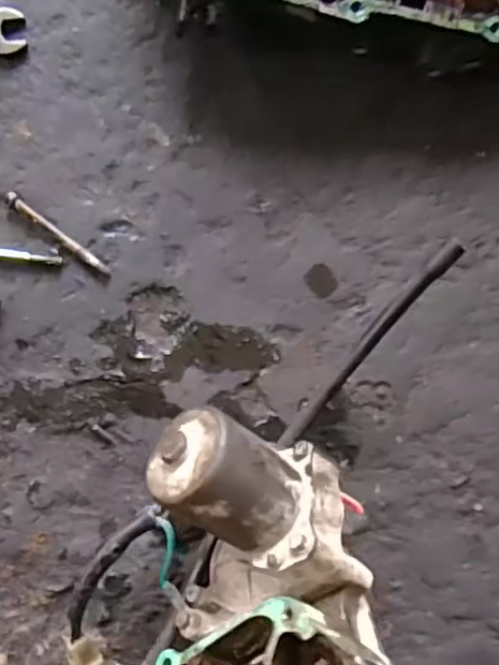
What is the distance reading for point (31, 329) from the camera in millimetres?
381

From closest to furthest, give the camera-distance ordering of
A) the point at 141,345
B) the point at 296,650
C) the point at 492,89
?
the point at 296,650, the point at 141,345, the point at 492,89

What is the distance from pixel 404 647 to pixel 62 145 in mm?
351

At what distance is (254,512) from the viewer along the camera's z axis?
0.982ft

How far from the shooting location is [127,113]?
1.307 feet

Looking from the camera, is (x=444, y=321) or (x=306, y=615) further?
(x=444, y=321)

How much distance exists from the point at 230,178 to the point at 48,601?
265 millimetres

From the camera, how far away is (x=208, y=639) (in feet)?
1.023

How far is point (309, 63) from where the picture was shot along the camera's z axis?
1.358 ft

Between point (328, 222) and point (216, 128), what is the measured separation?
0.277 ft

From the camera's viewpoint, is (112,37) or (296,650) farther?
(112,37)

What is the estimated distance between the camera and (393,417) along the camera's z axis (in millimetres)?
412

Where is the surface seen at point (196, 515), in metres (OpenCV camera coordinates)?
(-0.023, 0.079, 0.293)

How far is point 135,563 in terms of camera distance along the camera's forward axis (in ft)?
1.270

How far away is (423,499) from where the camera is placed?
41.7cm

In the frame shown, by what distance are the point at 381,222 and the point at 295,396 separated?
0.373ft

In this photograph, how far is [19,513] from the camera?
1.245ft

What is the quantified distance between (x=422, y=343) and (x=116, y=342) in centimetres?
17.7

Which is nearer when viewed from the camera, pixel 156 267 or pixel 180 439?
pixel 180 439

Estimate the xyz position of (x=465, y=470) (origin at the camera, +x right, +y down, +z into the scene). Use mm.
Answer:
(127, 83, 421)

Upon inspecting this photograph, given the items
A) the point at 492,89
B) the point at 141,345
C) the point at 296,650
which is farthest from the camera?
the point at 492,89

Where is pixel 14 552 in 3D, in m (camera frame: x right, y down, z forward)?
(-0.135, 0.126, 0.378)

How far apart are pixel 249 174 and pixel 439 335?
14.5 cm
